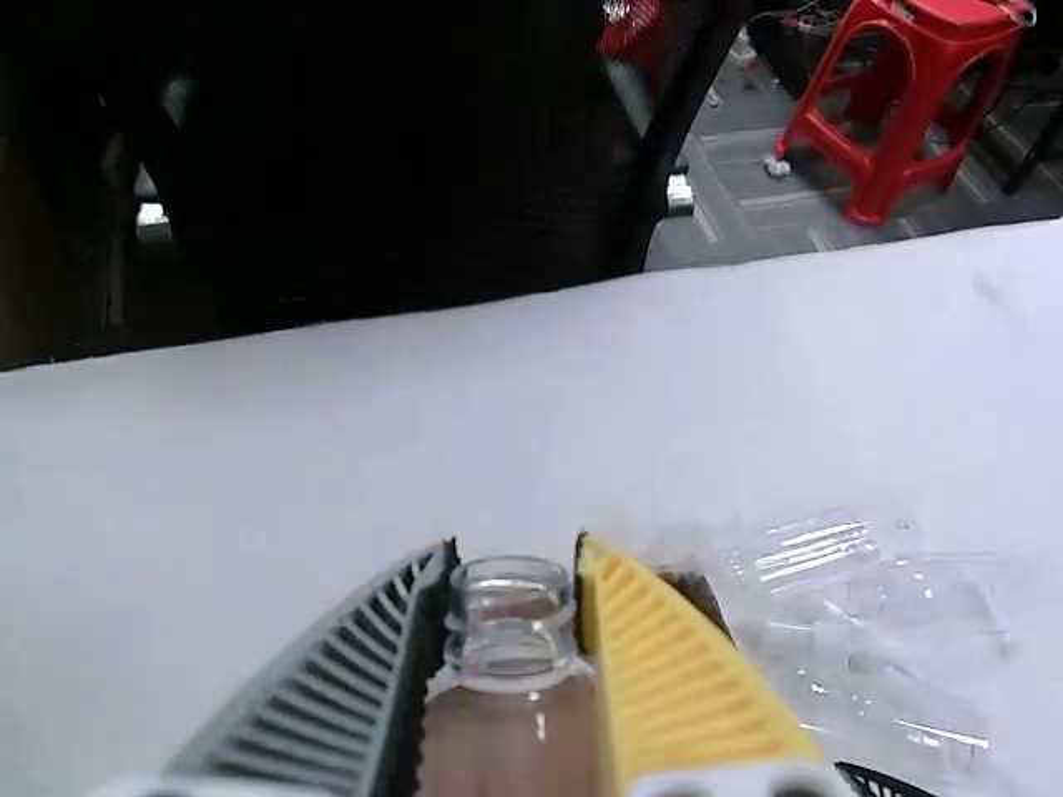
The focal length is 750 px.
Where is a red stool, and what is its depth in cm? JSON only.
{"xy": [935, 37], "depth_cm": 156.0}
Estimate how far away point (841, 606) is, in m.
0.41
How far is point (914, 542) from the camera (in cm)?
44.1
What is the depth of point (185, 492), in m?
0.40
